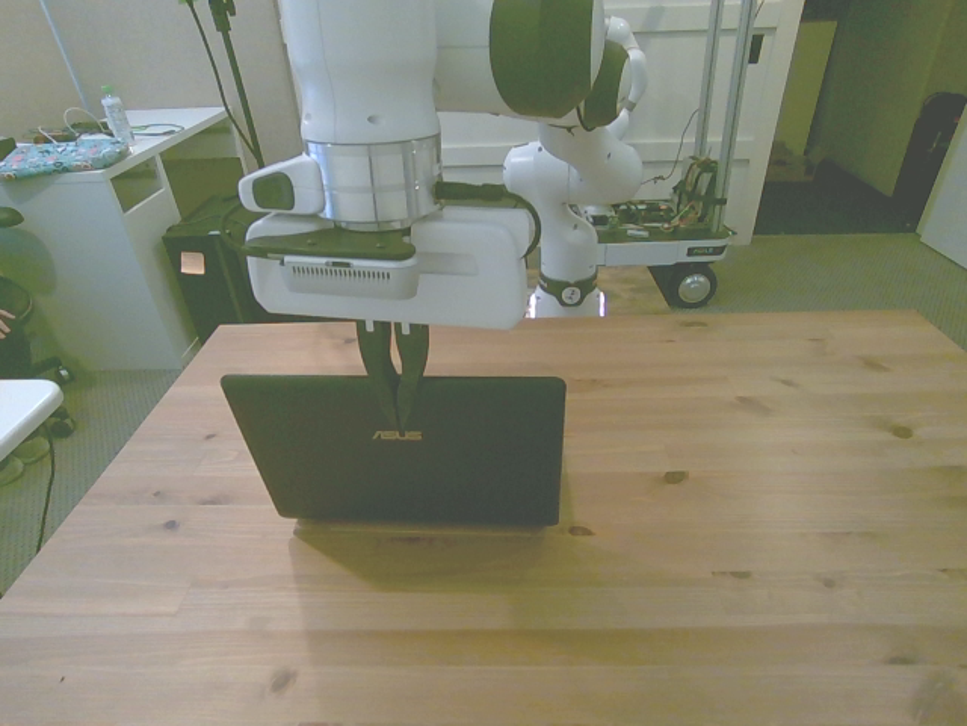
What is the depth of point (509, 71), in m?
0.370
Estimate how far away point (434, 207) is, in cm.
37.9
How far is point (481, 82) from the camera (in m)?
0.384
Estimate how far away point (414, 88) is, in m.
0.340
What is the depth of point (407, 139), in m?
0.355
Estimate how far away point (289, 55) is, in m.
0.335
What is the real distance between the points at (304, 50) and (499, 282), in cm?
17.1
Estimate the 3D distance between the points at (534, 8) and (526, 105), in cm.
5.8
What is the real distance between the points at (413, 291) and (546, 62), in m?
0.164
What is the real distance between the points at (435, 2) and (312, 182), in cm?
13.7
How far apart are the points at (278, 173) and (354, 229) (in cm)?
5.7
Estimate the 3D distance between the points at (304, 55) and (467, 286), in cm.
16.2
